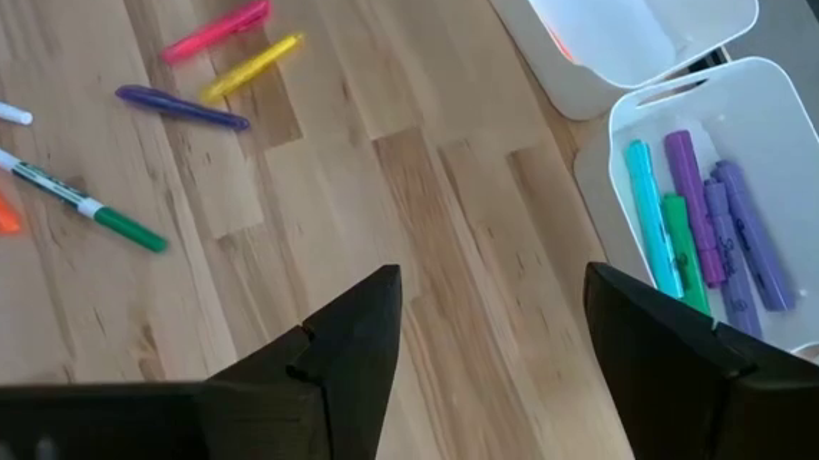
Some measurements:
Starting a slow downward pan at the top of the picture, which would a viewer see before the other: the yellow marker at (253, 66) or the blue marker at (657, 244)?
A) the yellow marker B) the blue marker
A) the yellow marker
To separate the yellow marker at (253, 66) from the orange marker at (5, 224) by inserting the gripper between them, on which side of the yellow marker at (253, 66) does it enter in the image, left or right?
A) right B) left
B) left
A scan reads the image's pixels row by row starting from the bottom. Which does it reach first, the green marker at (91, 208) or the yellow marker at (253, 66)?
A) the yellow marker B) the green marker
B) the green marker
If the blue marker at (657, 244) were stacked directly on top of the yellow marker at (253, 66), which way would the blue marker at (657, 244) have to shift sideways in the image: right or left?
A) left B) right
A) left
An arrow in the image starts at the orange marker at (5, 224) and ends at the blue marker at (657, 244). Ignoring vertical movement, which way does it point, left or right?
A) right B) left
A) right
